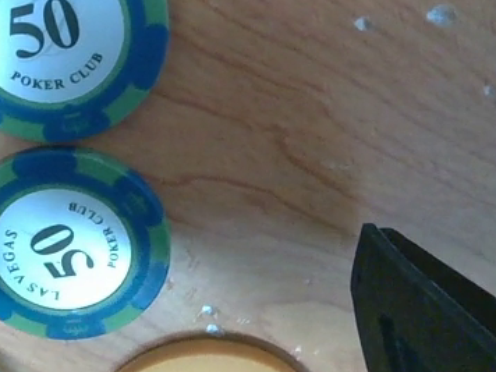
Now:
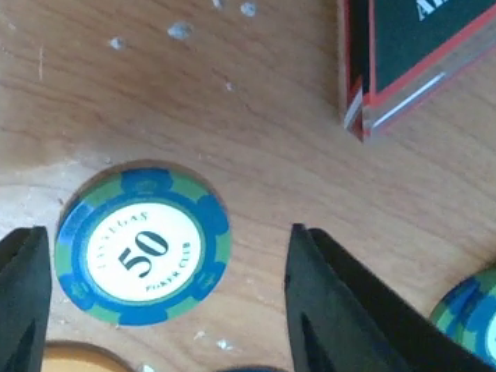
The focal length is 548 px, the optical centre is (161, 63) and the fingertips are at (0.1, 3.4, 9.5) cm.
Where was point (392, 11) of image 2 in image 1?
out of view
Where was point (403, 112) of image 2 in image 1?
out of view
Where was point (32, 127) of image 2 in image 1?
[246, 114]
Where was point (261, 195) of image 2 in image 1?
out of view
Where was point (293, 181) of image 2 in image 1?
out of view
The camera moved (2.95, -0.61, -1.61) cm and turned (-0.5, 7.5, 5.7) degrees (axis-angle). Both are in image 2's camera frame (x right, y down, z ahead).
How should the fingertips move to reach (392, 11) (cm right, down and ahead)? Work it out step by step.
In image 1: out of view, so can't triangulate
Depth by eye ≈ 11.1 cm
Right of the camera = (x − centre x) × depth ÷ focal length = (392 − 161) × 11.1 ÷ 548 = 4.7 cm
Down from the camera = (y − centre y) × depth ÷ focal length = (11 − 63) × 11.1 ÷ 548 = -1.1 cm
Offset = (right, down, depth) − fingertips = (4.7, -1.1, 11.1) − (0.1, 3.4, 9.5) = (4.6, -4.5, 1.6) cm
Between the fingers? no
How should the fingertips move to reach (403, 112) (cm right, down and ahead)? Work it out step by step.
In image 1: out of view, so can't triangulate
Depth by eye ≈ 11.7 cm
Right of the camera = (x − centre x) × depth ÷ focal length = (403 − 161) × 11.7 ÷ 548 = 5.2 cm
Down from the camera = (y − centre y) × depth ÷ focal length = (112 − 63) × 11.7 ÷ 548 = 1.0 cm
Offset = (right, down, depth) − fingertips = (5.2, 1.0, 11.7) − (0.1, 3.4, 9.5) = (5.1, -2.4, 2.2) cm
Between the fingers? no
